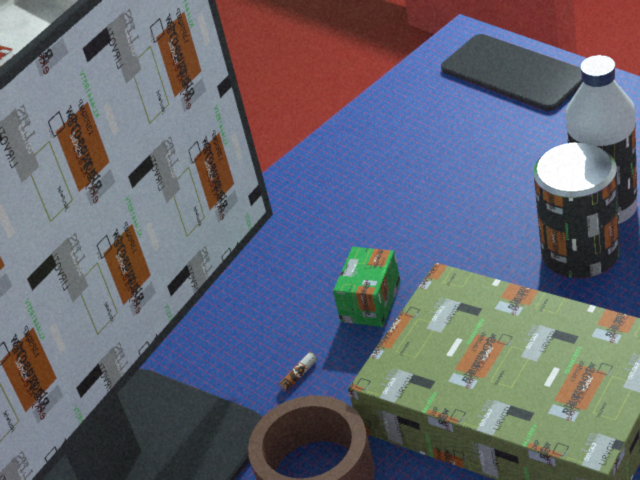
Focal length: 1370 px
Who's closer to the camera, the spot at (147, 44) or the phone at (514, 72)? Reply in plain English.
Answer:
Of the two, the spot at (147, 44) and the phone at (514, 72), the one nearest the camera is the spot at (147, 44).
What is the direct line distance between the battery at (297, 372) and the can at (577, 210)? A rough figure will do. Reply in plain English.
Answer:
The can at (577, 210) lies at a distance from the battery at (297, 372) of about 29 cm.
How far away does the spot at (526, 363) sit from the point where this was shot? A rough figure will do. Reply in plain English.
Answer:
From the viewpoint of this photo, the spot at (526, 363) is 114 cm away.
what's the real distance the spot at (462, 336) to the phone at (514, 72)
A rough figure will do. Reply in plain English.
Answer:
Between the spot at (462, 336) and the phone at (514, 72), the distance is 45 cm.
